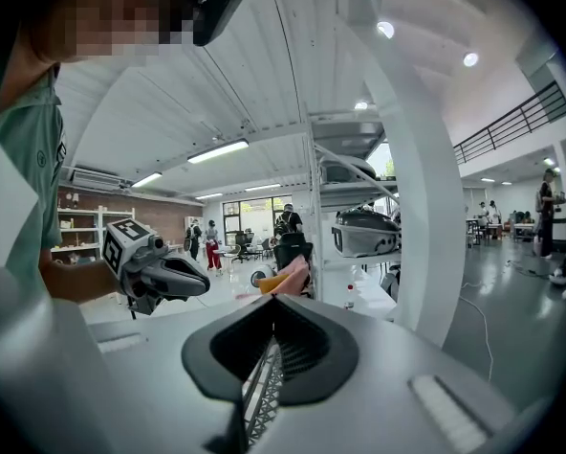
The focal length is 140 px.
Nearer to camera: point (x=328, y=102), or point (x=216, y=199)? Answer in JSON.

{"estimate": "point (x=328, y=102)"}

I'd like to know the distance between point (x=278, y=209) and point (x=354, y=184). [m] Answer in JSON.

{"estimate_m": 3.89}

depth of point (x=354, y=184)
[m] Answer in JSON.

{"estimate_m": 0.70}

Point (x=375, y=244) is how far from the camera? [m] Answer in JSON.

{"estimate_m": 0.71}

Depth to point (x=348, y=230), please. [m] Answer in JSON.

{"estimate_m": 0.74}

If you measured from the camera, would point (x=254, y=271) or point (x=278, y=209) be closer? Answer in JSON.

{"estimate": "point (x=254, y=271)"}

